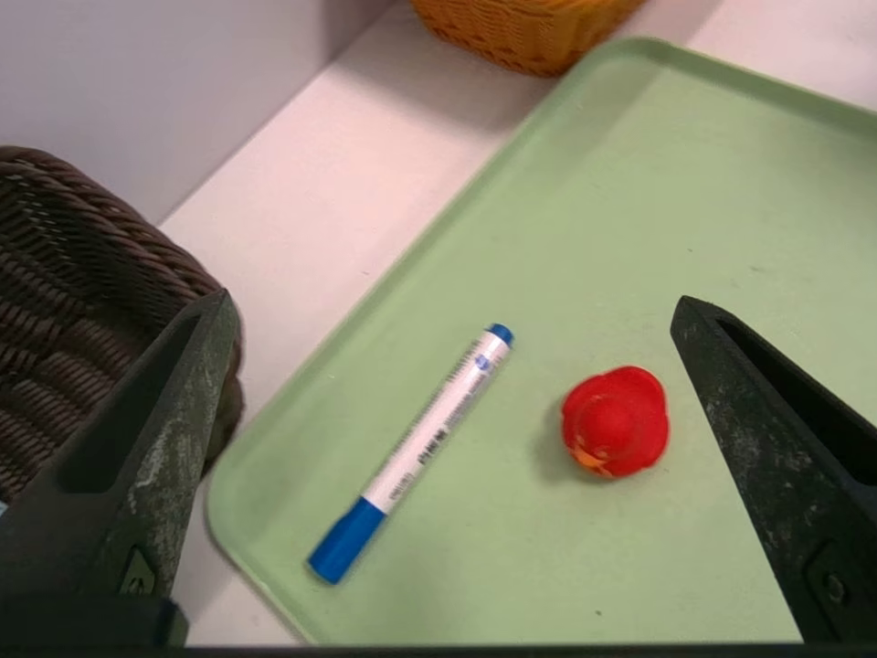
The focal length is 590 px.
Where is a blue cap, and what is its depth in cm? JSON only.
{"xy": [344, 542], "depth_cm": 26.0}
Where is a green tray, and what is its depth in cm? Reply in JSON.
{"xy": [689, 179], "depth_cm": 32.2}
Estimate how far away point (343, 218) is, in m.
0.364
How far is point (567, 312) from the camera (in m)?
0.303
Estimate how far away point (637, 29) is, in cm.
38.1
